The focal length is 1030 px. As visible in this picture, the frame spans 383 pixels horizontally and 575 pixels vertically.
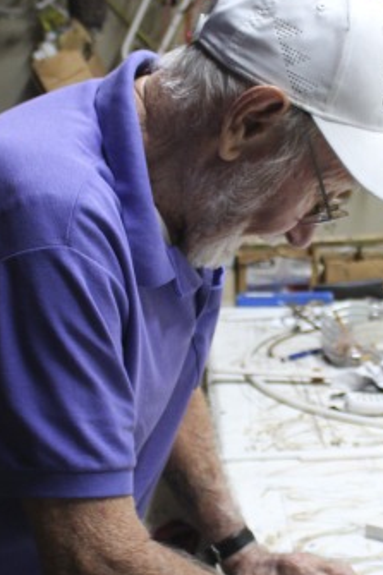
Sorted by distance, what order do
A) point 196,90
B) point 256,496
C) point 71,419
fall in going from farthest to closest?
point 256,496 → point 196,90 → point 71,419

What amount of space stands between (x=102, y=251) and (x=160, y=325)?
0.18 meters

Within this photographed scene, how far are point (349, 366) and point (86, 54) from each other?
1.64 m

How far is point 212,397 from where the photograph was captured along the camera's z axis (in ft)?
6.40

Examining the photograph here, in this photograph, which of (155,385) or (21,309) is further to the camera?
(155,385)

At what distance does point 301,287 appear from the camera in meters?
2.80

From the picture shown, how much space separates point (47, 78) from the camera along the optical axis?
320 centimetres

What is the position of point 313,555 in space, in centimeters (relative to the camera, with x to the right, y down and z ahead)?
(15, 33, 125)

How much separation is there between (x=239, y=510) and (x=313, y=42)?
2.14 ft

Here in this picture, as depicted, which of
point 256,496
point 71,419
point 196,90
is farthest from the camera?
point 256,496

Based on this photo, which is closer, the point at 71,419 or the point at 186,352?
the point at 71,419

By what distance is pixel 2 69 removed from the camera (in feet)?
11.9

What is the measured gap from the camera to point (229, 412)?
185cm

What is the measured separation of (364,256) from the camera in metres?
2.90

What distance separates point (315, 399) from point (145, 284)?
103cm

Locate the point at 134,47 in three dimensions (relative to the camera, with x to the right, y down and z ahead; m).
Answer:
(-0.19, -0.81, 3.57)

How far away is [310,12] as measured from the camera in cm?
94

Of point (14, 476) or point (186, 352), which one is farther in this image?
point (186, 352)

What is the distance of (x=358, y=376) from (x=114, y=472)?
123 cm

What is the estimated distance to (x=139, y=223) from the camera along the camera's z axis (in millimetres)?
918

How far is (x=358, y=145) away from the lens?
0.96m

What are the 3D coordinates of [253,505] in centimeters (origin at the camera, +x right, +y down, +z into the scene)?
(9, 31, 147)

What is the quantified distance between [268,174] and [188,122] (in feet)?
0.29
